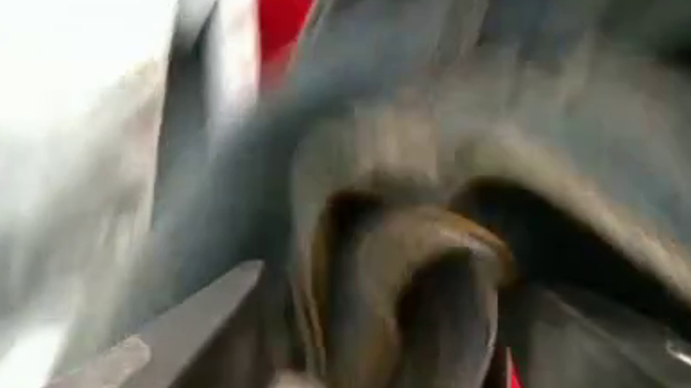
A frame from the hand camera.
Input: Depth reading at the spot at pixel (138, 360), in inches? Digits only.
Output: 2.6
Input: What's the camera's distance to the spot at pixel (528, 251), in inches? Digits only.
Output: 3.9
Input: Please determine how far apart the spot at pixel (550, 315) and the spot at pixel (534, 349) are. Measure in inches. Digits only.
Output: 0.3
